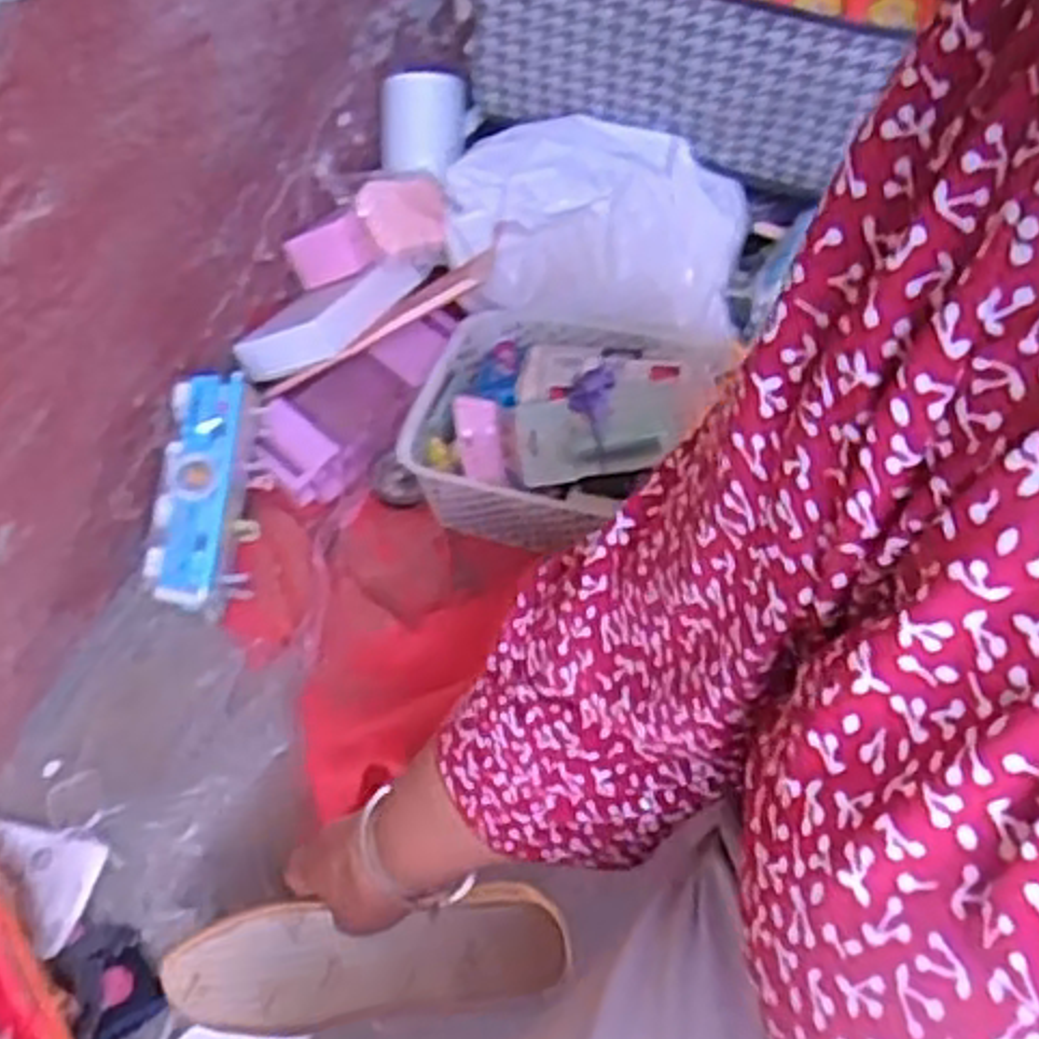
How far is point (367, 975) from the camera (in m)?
0.675
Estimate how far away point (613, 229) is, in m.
1.023
